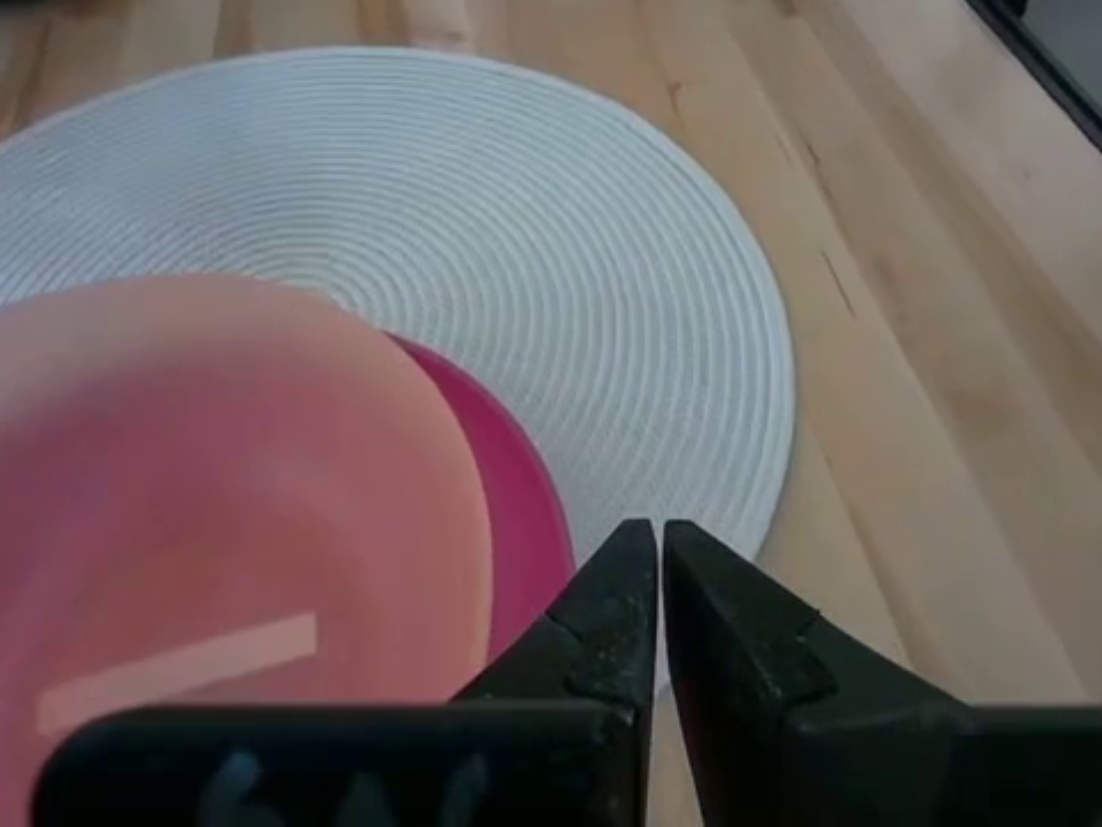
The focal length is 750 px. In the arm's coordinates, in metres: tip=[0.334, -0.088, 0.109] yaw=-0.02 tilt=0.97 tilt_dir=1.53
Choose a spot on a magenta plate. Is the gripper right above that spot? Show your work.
Magenta plate: at (517, 497)
Spot straight below the gripper: (622, 736)
Gap right in the image ≈ -0.031 m
Gap up in the image ≈ 0.065 m
Image right, in the arm's axes = (cos(yaw), sin(yaw)) = (cos(-0.02), sin(-0.02)) = (1.000, -0.020)
Image up, in the arm's axes = (-sin(yaw), cos(yaw)) = (0.020, 1.000)
Move = gap right · image right + gap up · image up = -0.031 · (1.000, -0.020) + 0.065 · (0.020, 1.000) = (-0.030, 0.066) m
Target = tip + move = (0.334, -0.088) + (-0.030, 0.066) = (0.304, -0.022) m
Distance to move = √((-0.030)² + 0.066²) = 0.072 m
Lined up (within 0.02 m)? 0.072 ≥ 0.02, so no
